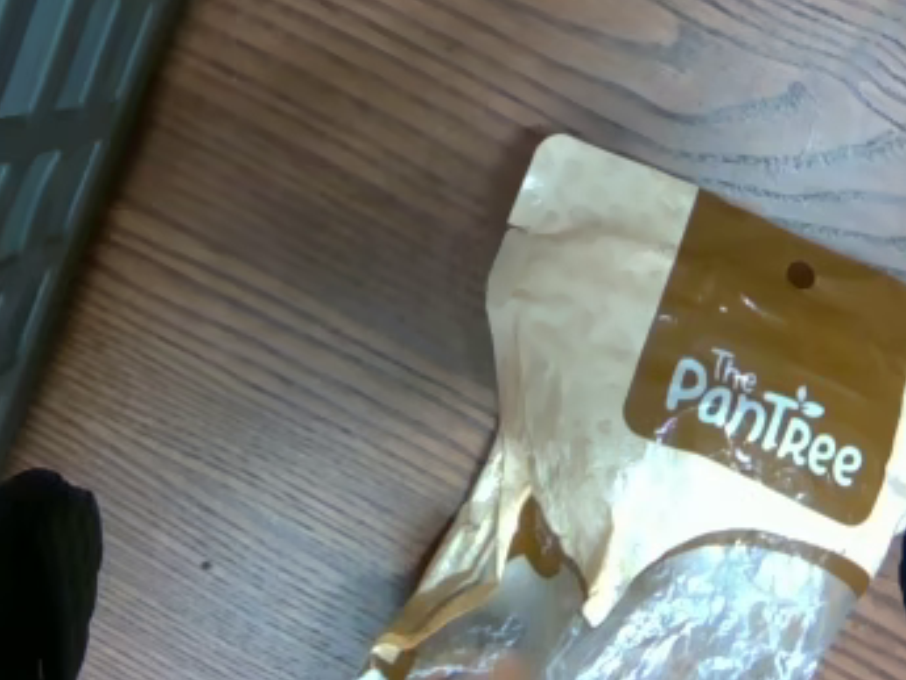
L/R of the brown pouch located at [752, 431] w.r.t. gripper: right
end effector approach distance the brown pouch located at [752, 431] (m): 0.09
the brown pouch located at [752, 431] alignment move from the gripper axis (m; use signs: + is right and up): [0.06, -0.07]
